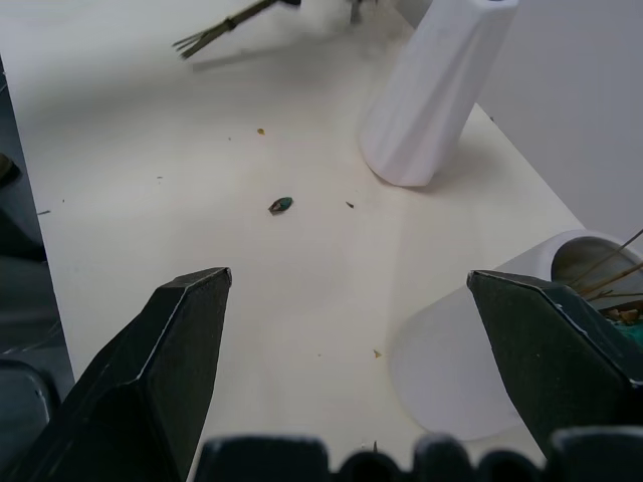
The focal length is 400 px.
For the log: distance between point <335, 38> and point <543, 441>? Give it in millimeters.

421 mm

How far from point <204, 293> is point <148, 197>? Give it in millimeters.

229 mm

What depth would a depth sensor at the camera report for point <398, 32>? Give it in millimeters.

441 mm

